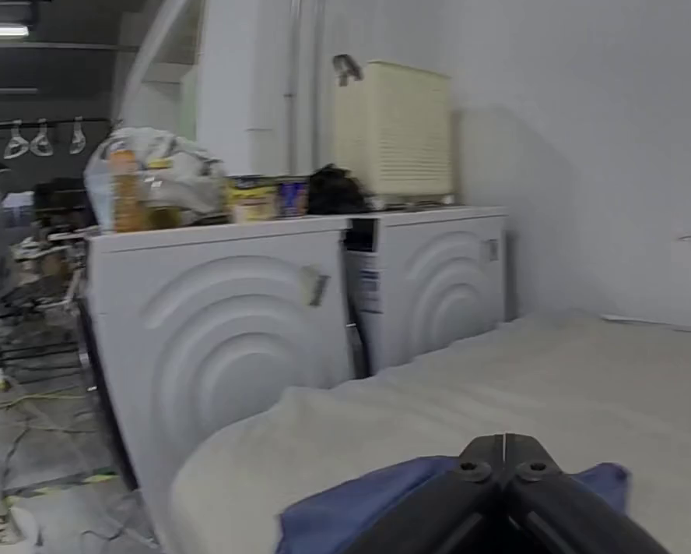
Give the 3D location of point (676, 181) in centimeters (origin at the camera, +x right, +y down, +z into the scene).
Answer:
(94.1, -27.5, 100.4)

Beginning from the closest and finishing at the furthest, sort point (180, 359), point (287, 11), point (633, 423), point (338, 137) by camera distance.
point (633, 423)
point (180, 359)
point (338, 137)
point (287, 11)

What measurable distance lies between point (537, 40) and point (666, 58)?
49.7cm

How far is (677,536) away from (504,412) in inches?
14.88

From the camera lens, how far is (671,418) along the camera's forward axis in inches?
21.71

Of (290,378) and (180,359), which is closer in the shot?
(180,359)

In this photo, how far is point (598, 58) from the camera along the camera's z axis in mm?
1144

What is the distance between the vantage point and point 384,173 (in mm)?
1408

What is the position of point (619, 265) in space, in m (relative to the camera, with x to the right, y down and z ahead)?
(0.850, -0.028, 1.203)

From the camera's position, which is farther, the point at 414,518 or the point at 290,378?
the point at 290,378

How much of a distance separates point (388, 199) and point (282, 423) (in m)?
0.868

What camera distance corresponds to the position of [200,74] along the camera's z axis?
2.401m

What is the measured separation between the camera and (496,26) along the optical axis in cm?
146.1

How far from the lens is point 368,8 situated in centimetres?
200.5

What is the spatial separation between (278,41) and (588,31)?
4.249ft

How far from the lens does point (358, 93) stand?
1409 mm

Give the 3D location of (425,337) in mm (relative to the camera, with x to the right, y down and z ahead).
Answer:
(217, 171, 1222)

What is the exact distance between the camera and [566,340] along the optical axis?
1.004 metres

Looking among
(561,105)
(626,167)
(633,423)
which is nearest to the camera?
(633,423)

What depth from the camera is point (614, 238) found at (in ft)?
3.955

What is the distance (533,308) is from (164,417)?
4.118 feet

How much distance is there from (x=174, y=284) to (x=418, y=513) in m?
0.828
